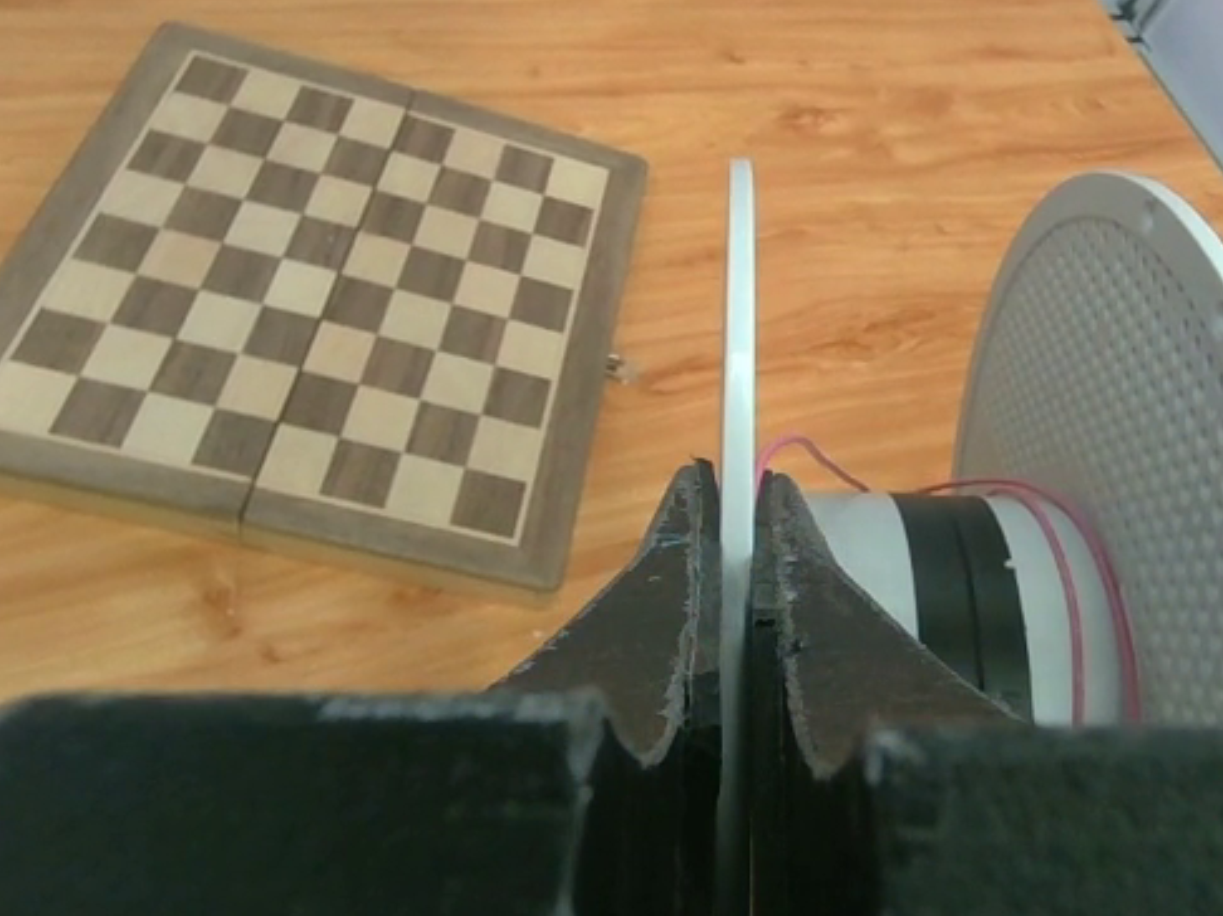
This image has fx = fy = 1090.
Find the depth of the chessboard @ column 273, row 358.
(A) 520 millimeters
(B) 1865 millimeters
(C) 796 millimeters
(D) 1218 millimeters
(A) 520 millimeters

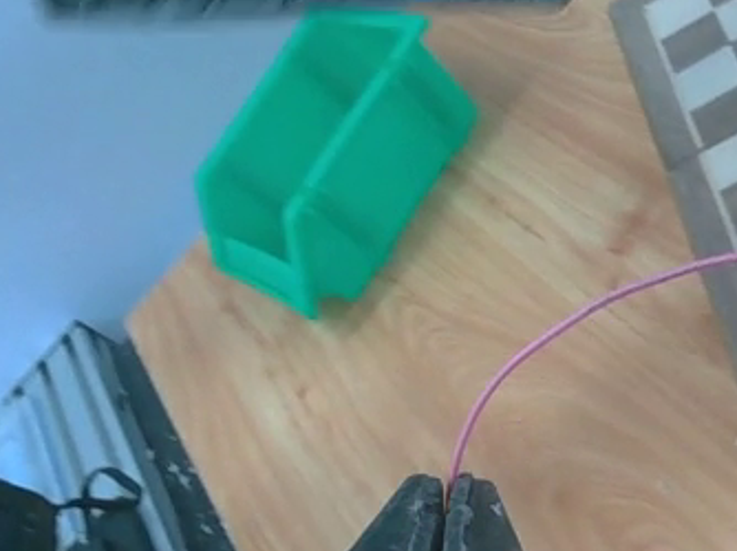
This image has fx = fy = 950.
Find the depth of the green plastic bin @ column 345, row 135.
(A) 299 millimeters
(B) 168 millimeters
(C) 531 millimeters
(C) 531 millimeters

